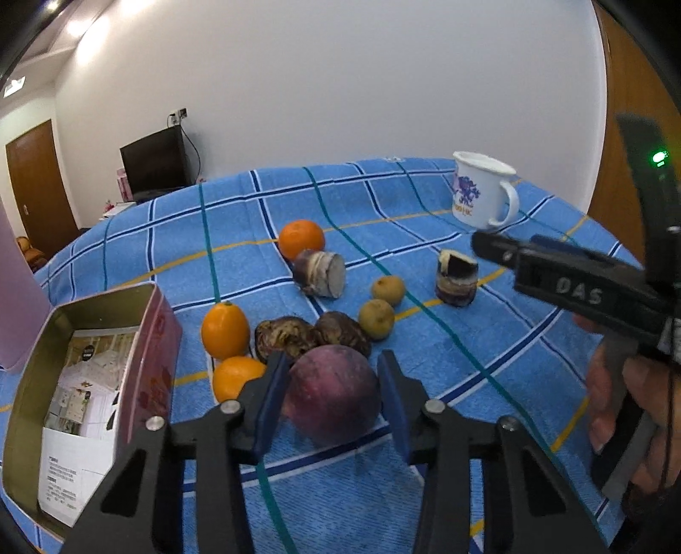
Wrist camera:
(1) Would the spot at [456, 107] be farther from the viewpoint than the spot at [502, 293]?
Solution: yes
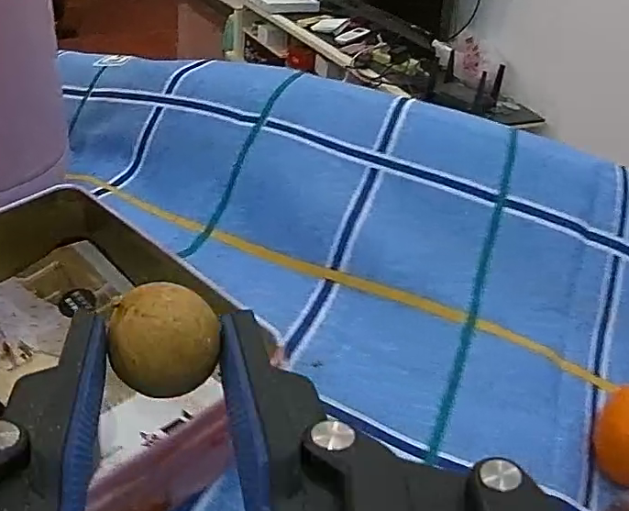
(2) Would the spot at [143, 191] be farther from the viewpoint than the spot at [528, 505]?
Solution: yes
